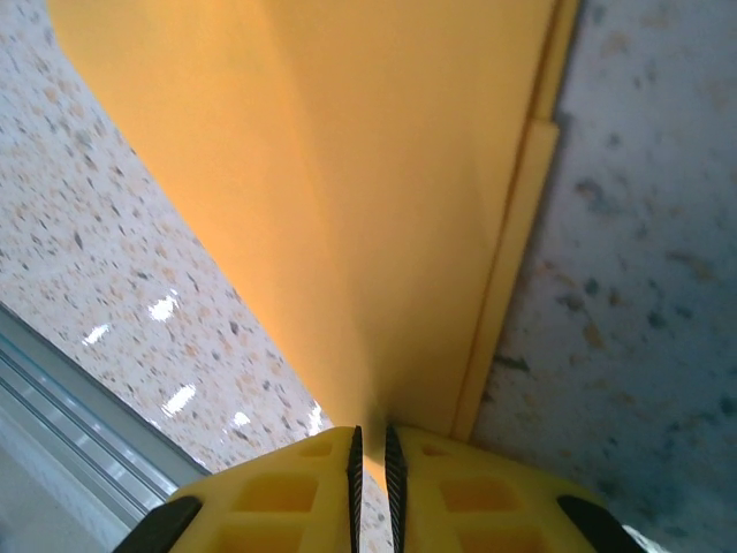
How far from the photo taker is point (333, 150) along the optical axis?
6.9 cm

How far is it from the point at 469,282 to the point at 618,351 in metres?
0.022

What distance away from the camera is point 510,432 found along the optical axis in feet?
0.252

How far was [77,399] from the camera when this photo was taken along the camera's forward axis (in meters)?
0.194

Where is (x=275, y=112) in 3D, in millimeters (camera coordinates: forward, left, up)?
(72, 15, 27)

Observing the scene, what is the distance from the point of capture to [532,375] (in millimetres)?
70

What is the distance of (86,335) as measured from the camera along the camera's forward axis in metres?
0.156

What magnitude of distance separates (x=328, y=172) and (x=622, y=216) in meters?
0.042

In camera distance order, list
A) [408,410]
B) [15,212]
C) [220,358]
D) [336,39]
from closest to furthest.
1. [336,39]
2. [408,410]
3. [220,358]
4. [15,212]

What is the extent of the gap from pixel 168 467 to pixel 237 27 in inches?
6.27

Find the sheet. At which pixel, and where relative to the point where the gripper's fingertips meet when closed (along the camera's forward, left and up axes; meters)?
(347, 173), offset (-0.023, 0.005, 0.051)

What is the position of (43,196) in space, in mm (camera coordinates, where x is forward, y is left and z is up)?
(130, 96, 25)

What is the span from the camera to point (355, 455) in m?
0.081

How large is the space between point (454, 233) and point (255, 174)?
0.039 m

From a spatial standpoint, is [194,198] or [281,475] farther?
[194,198]

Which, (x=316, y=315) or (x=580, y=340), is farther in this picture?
(x=316, y=315)

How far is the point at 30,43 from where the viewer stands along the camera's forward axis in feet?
0.338

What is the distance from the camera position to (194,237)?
3.97 inches
